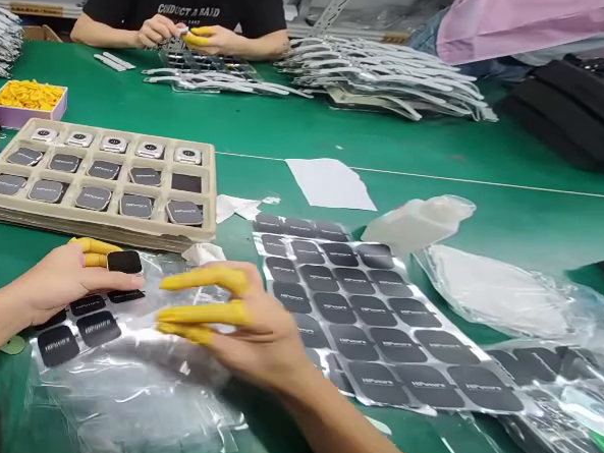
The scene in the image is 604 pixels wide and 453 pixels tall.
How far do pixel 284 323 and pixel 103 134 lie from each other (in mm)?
385

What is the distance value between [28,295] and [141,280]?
11.5 cm

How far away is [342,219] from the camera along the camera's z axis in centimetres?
61.6

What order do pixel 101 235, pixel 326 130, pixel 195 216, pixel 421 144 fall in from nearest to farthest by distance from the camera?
pixel 101 235
pixel 195 216
pixel 326 130
pixel 421 144

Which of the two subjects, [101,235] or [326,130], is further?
[326,130]

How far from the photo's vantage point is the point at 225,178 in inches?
23.51

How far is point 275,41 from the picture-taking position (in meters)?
0.953

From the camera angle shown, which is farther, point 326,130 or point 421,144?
point 421,144

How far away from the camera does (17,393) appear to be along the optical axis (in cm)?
22.9

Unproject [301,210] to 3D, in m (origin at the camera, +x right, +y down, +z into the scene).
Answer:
(0.005, -0.031, 0.595)

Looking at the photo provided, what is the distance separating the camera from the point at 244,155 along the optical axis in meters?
0.658

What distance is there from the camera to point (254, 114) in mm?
777

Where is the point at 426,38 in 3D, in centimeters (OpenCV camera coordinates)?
(30.1, -67.6, 122.2)

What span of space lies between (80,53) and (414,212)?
865 millimetres

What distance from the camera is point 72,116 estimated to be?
574 millimetres

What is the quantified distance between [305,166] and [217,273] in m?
0.438

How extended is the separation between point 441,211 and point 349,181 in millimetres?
165

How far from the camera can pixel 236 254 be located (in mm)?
469

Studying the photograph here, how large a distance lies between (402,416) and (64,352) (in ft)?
1.051

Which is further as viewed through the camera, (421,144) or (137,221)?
(421,144)

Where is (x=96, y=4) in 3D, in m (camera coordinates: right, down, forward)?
(-0.430, -0.778, 0.706)

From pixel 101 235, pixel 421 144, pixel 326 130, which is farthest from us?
pixel 421 144

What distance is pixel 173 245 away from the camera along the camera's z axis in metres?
0.398
